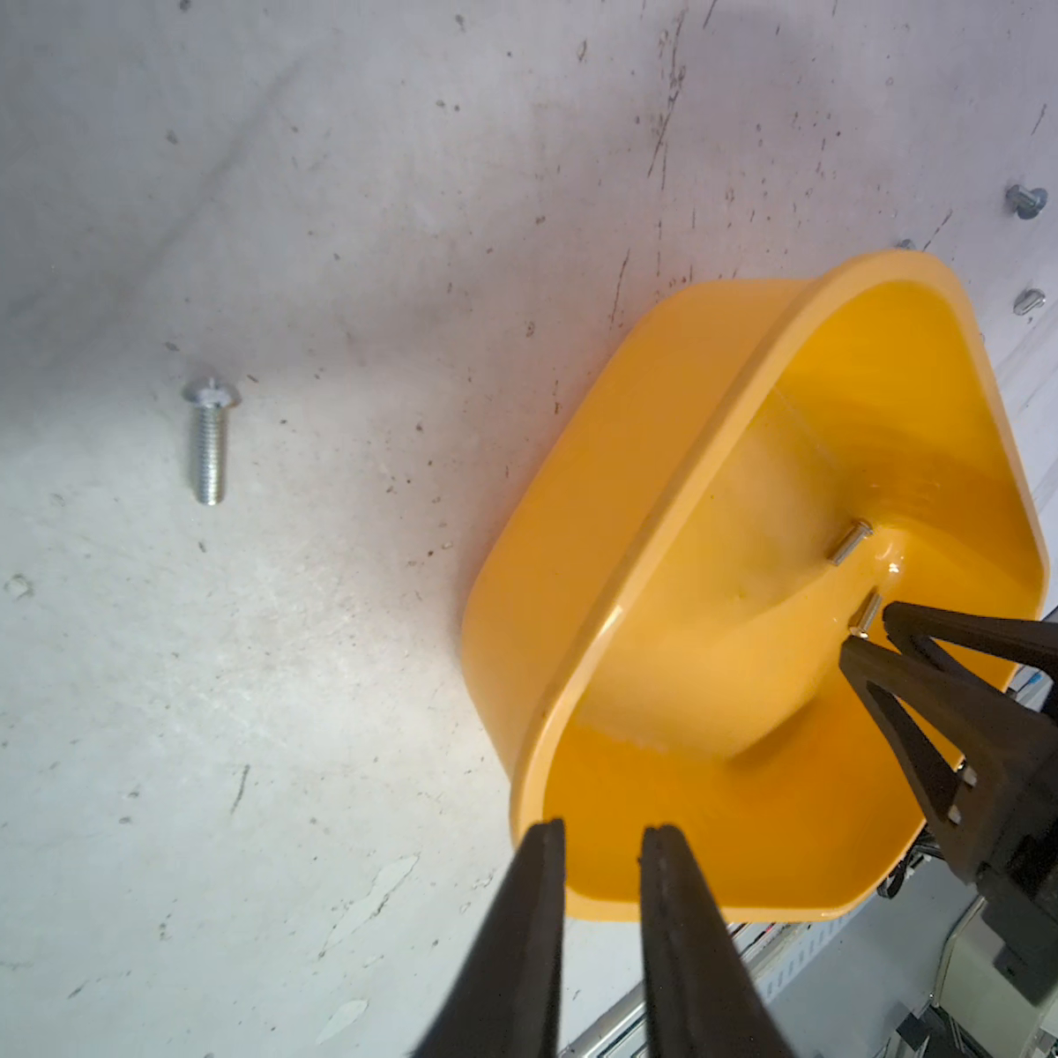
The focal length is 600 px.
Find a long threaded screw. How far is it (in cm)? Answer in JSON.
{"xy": [211, 394], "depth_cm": 11.3}
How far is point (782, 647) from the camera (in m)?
0.27
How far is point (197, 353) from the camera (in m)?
0.12
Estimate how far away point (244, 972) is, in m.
0.17
